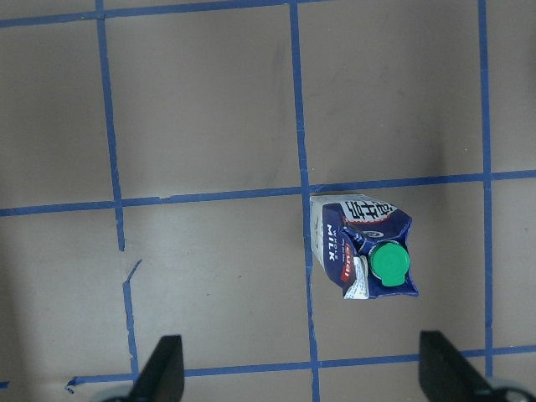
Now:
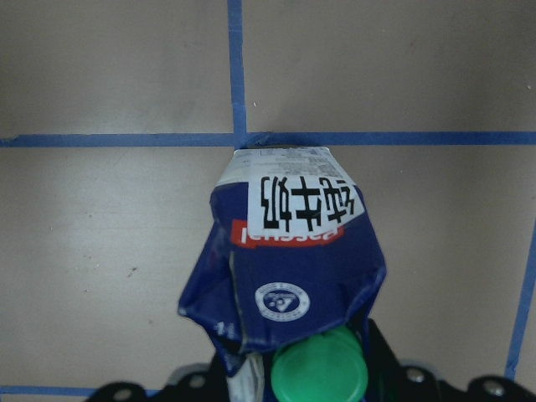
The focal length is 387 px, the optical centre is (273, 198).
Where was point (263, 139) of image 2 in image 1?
[319, 188]
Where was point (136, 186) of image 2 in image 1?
[242, 222]
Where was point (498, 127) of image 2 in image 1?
[452, 172]
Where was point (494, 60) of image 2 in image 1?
[444, 136]
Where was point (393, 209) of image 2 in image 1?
hidden
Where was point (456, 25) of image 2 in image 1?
[420, 120]
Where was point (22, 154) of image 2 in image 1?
[173, 207]
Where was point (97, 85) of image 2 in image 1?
[221, 164]
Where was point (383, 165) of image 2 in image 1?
[389, 199]
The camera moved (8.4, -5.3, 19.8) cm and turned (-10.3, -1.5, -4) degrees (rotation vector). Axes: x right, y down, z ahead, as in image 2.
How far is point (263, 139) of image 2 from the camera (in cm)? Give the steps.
Same point in image 1: (319, 188)
Lens distortion: small
Without the rotation = (319, 188) rotated by (10.3, 1.5, 4) degrees = (333, 121)
Shift in x = 333 − 263 = 70 px
Pixels from centre = 333 − 273 = 60 px
Depth = (focal length × move right − pixels from centre × move ahead) ÷ shift = (387 × 8.4 − 60 × 19.8) ÷ 70 = (3250.8 − 1188) ÷ 70 = 2062.8 ÷ 70 = 29.5 cm
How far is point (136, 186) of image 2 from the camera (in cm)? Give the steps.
Same point in image 1: (242, 222)
Lens distortion: small
Without the rotation = (242, 222) rotated by (10.3, 1.5, 4) degrees = (253, 150)
Shift in x = 253 − 136 = 117 px
Pixels from centre = 253 − 273 = -20 px
Depth = (focal length × move right − pixels from centre × move ahead) ÷ shift = (387 × 8.4 − (-20) × 19.8) ÷ 117 = (3250.8 − (-396)) ÷ 117 = 3646.8 ÷ 117 = 31.2 cm
